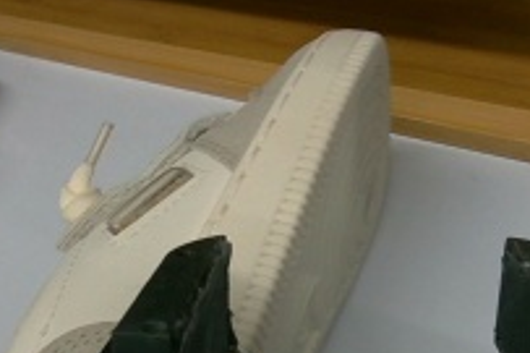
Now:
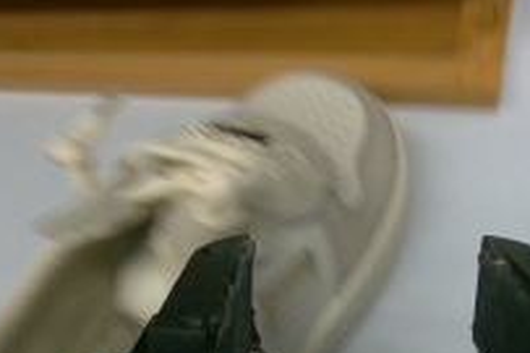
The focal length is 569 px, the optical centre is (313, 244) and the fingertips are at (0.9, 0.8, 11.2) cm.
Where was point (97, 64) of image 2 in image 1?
[246, 70]
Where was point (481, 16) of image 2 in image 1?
out of view
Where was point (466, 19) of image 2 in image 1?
out of view
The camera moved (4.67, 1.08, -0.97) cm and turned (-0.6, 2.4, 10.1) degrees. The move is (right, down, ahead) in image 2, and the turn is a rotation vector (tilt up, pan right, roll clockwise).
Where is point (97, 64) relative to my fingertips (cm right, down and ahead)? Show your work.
Match in image 1: (246, 70)
Lens distortion: small
With the camera's turn undone = (246, 70) rotated by (0.6, -2.4, -10.1) degrees = (191, 79)
Disparity in x = 191 − 97 = 94 px
Pixels from centre = 191 − 313 = -122 px
Depth = (focal length × move right − pixels from centre × move ahead) / disparity = (569 × 4.67 − (-122) × (-0.97)) / 94 = (2657.23 − 118.34) / 94 = 2538.89 / 94 = 27.0 cm
Right of the camera = (x − centre x) × depth / focal length = (97 − 313) × 27.0 / 569 = -10.2 cm
Down from the camera = (y − centre y) × depth / focal length = (64 − 244) × 27.0 / 569 = -8.5 cm
From the fingertips = (right, down, depth) − fingertips = (-10.2, -8.5, 27.0) − (0.9, 0.8, 11.2) = (-11.1, -9.3, 15.8) cm
Is that point where the fingertips would close? no
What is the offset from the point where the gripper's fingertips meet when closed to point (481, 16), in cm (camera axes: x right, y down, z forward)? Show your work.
Match in image 1: out of view, so can't triangulate
Depth ≈ 22.9 cm
Right of the camera = (x − centre x) × depth / focal length = (481 − 313) × 22.9 / 569 = 6.8 cm
Down from the camera = (y − centre y) × depth / focal length = (16 − 244) × 22.9 / 569 = -9.2 cm
From the fingertips = (right, down, depth) − fingertips = (6.8, -9.2, 22.9) − (0.9, 0.8, 11.2) = (5.9, -10.0, 11.7) cm
Is that point where the fingertips would close? no
